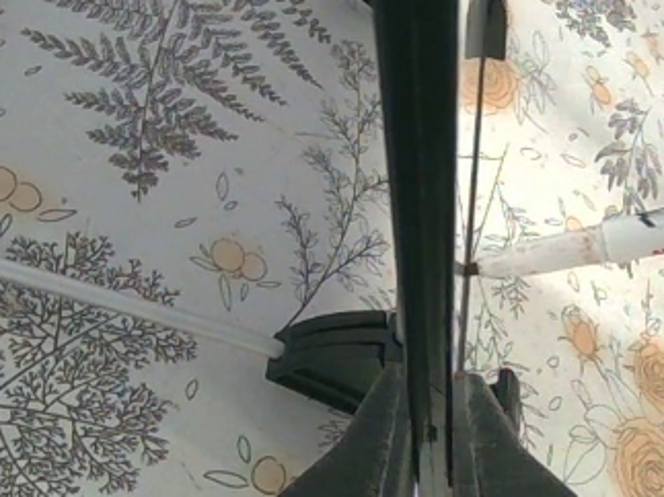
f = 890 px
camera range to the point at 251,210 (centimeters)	25.7
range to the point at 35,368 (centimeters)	20.5
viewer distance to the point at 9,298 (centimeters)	20.9
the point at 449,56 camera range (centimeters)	6.2
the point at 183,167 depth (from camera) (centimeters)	25.2
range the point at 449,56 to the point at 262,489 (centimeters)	17.3
